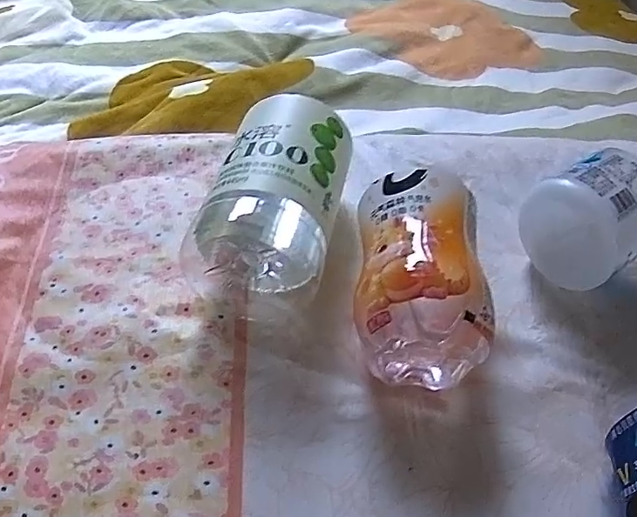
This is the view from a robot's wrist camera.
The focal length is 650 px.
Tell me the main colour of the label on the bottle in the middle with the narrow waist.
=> The label is mainly orange.
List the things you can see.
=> Plastic bottles, a white container, part of a dark blue item, floral and striped fabrics
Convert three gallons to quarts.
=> Three gallons is 12 quarts.
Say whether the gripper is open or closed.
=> The gripper isn't visible in the photo, so I can't tell whether it's open or closed.
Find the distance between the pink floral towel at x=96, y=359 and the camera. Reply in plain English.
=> 28.2 cm from the camera.
